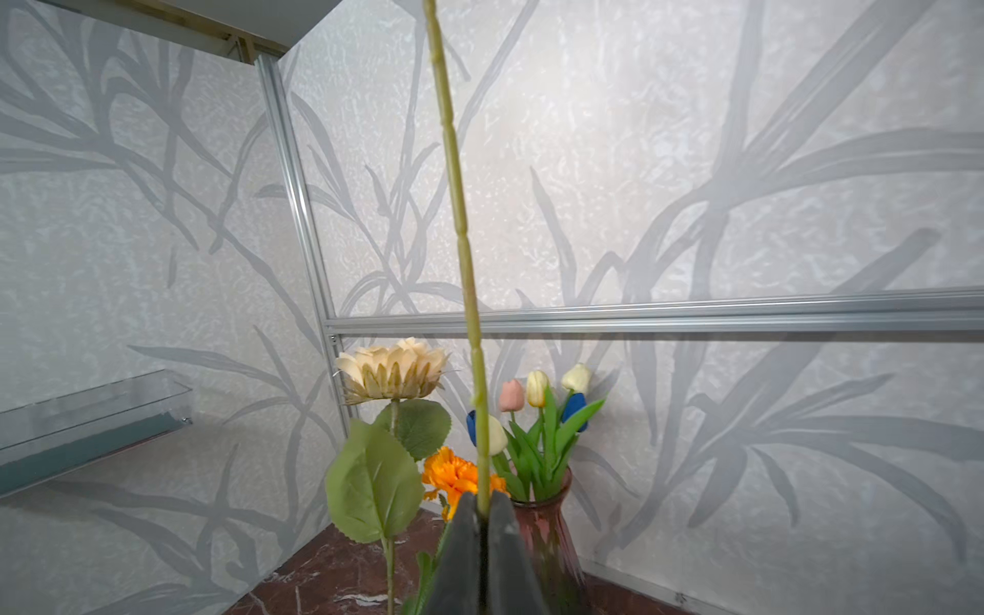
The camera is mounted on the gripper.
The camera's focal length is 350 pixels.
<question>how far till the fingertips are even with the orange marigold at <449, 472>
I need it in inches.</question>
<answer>4.9</answer>
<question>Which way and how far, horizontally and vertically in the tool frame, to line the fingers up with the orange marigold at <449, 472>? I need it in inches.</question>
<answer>0.8 left, 5.4 down</answer>
